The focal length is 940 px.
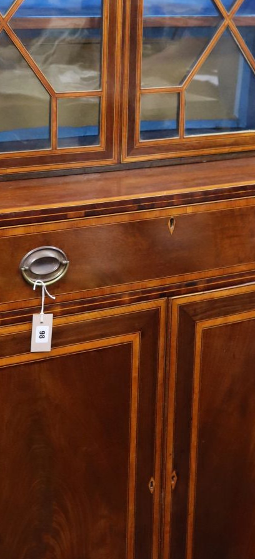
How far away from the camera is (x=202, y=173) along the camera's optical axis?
7.14 ft

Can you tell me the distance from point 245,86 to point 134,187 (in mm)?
508

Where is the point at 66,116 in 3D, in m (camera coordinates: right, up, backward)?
(-0.14, 0.36, -2.06)

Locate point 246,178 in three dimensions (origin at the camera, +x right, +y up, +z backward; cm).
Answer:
(27, 23, -214)

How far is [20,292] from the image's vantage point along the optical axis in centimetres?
186

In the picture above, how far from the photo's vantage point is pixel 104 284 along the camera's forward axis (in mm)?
1956

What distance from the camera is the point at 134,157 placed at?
2.17 meters

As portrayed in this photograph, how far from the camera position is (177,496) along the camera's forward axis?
2.21 metres

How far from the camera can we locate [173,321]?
6.82 ft

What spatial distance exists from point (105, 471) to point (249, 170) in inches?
29.6

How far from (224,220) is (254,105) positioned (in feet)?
1.37

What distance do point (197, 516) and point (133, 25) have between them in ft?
3.72

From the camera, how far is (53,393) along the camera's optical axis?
1971 mm

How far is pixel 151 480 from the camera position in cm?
217

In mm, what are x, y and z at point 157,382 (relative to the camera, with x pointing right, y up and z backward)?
(65, -218, -2103)

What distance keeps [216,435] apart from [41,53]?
96 cm

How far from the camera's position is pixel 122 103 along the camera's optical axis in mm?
2118

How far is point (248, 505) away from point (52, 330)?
0.76 metres
